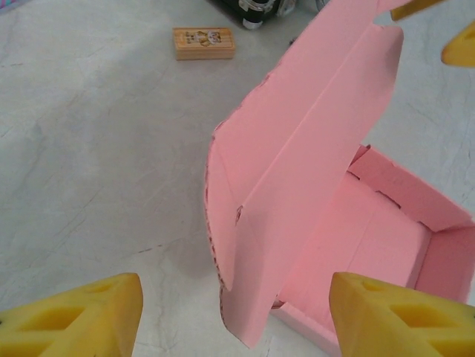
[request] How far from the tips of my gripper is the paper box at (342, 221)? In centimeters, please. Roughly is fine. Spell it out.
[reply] nineteen centimetres
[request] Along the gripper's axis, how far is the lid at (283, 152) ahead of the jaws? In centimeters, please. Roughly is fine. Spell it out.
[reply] four centimetres
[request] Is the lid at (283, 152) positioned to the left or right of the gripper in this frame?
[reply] right
